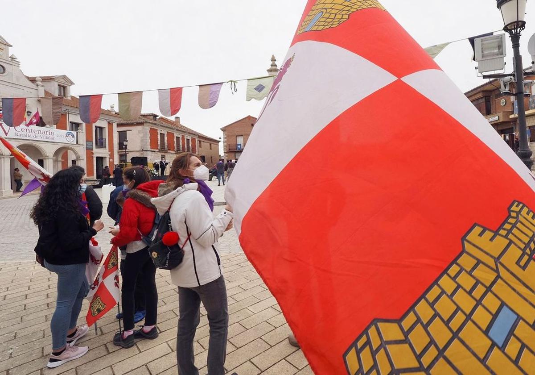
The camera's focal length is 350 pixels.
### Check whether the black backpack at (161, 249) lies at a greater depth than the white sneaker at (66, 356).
Nope.

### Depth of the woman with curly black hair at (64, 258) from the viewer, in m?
Looks like 2.712 meters.

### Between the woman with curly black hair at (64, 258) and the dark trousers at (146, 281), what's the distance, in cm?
I'd say 69.0 centimeters.

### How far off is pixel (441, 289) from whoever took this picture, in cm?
Close to 126.2 centimeters.

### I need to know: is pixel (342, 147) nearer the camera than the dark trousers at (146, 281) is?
Yep.

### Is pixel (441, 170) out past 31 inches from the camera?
Yep.

